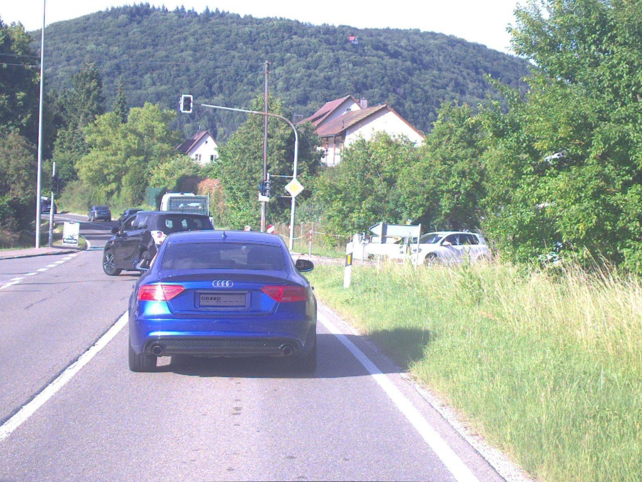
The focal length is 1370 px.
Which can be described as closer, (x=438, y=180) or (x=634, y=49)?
(x=634, y=49)

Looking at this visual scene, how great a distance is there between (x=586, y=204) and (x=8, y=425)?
14.5 m

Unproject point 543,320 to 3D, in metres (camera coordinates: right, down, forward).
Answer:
(2.78, 0.98, 17.20)

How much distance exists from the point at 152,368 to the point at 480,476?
5.33 m

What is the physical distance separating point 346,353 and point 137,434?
6227mm

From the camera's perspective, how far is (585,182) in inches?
886

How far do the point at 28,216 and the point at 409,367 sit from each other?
6193 cm

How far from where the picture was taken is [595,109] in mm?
22515

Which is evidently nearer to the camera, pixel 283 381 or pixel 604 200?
pixel 283 381

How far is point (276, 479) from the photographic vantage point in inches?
315

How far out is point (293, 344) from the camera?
12338 millimetres

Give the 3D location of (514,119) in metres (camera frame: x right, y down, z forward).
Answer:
(3.36, -2.09, 23.86)

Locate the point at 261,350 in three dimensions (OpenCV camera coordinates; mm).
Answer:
(-535, 975, 12298)

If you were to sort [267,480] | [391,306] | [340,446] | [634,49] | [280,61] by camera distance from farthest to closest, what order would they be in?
[280,61]
[634,49]
[391,306]
[340,446]
[267,480]

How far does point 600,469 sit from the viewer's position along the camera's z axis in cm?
795

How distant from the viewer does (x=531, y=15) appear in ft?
77.0

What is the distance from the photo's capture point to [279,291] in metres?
12.4

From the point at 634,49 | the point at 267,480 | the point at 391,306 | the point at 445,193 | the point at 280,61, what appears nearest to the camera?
the point at 267,480

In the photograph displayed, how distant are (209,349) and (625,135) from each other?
1157 centimetres

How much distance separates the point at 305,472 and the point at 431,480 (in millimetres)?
777

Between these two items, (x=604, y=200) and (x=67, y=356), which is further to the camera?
(x=604, y=200)

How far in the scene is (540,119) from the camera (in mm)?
23452

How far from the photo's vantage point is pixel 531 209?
23.0 meters
